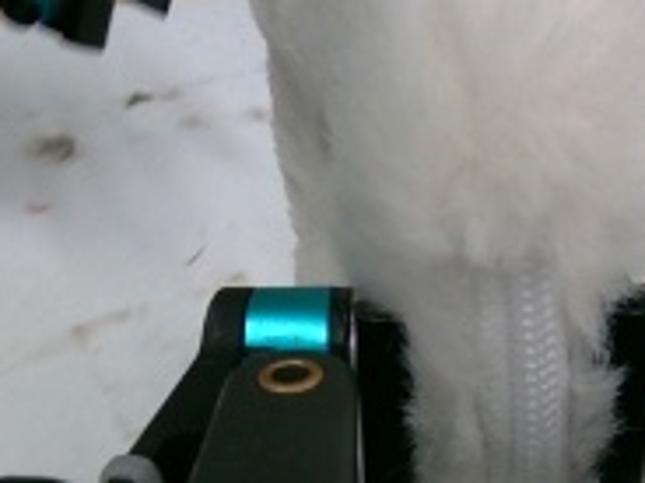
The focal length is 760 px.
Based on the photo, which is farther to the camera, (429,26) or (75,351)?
(75,351)

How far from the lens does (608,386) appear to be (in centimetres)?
8.6

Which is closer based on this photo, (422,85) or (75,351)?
(422,85)

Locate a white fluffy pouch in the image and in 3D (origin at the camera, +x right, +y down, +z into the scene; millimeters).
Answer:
(464,92), at (16, -17, 87)

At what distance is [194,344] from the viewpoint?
0.316 m

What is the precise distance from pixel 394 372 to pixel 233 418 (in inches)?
1.07

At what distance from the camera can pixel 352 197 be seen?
0.093m

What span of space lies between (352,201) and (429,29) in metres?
0.022

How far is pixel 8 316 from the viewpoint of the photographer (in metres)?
0.329

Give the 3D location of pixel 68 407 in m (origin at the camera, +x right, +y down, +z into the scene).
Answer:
(-0.092, 0.062, 0.290)

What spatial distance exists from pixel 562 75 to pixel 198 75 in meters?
0.439

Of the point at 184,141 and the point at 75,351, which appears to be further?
the point at 184,141

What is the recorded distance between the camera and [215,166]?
1.385 feet

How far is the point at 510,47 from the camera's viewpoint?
86mm

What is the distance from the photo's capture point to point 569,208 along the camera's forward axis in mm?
86

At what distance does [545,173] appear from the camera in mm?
86

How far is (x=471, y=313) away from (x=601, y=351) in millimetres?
16

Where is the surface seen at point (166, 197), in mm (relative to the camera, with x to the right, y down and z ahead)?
(-76, -21, 398)
